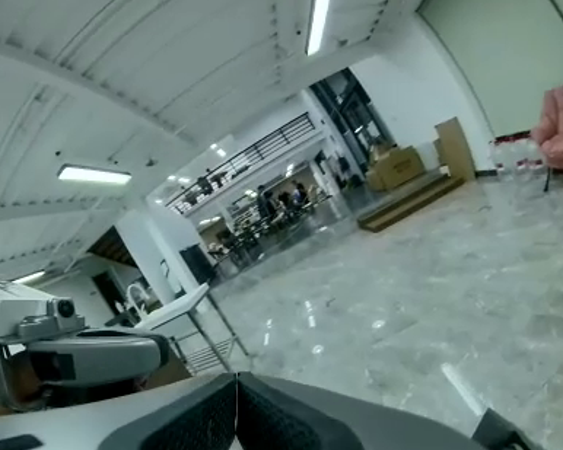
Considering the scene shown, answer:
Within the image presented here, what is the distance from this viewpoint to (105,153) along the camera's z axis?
8.308 ft

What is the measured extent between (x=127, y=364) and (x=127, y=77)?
274.2 centimetres

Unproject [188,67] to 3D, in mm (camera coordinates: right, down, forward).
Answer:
(-989, -1926, 2278)

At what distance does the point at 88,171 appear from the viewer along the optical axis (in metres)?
2.118

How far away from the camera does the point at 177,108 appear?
2.818 meters

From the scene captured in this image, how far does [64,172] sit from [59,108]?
0.749 metres

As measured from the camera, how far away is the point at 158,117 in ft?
8.886

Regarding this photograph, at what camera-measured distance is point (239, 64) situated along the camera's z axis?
9.177 ft

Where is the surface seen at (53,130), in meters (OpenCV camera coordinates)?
(-2.254, -1.140, 1.518)

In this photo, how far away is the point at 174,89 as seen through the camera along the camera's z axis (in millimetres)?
2462

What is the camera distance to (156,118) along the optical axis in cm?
271.3

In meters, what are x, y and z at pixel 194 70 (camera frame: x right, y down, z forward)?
(-0.959, -1.952, 2.388)

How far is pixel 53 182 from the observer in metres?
2.086

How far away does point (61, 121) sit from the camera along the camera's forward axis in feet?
5.032
